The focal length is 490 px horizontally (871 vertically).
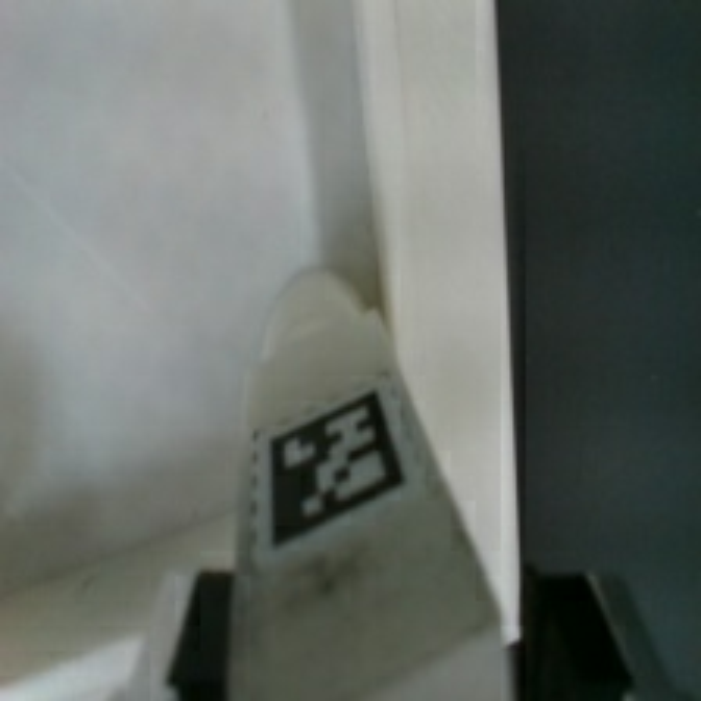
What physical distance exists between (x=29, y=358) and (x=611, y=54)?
0.163 metres

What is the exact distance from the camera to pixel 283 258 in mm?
133

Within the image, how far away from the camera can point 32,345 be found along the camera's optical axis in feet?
0.429

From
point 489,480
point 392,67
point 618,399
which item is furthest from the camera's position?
point 618,399

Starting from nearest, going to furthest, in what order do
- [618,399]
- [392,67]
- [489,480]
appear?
[392,67] < [489,480] < [618,399]

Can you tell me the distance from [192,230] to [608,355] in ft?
0.405

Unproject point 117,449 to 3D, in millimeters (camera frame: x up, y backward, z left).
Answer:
(-16, -138, 66)

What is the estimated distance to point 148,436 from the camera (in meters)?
0.138

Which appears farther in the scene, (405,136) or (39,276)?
(39,276)

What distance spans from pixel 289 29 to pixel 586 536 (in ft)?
0.421

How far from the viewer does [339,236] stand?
13.3 centimetres

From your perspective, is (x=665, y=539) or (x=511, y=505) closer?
(x=511, y=505)

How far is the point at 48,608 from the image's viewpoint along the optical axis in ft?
0.438

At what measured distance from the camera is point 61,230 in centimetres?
12.6

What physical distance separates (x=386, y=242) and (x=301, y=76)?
0.036 meters

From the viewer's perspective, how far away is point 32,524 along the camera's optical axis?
5.49 inches

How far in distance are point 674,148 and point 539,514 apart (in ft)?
0.237

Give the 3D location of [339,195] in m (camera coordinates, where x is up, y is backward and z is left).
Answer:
(0.022, -0.131, 0.004)

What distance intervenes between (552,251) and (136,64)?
0.115 m

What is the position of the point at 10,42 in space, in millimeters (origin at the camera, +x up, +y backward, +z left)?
(41, -117, 82)

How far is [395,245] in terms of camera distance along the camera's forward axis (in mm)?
110

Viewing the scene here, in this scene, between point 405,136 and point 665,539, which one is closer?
point 405,136

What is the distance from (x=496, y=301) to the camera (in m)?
0.115
